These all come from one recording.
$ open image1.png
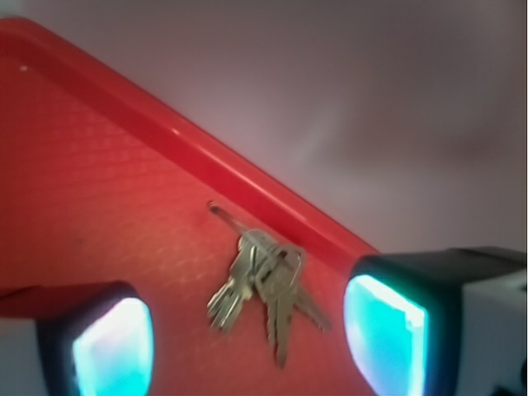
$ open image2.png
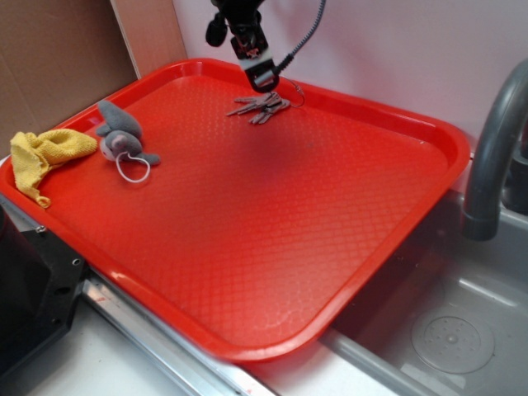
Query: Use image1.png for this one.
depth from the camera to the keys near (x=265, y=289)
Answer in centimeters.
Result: 12.9 cm
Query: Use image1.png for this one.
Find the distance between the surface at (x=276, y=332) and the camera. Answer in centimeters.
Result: 12.8 cm
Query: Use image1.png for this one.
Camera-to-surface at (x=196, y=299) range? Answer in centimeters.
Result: 12.2 cm
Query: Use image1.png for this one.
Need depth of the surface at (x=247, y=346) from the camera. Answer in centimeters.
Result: 12.4 cm
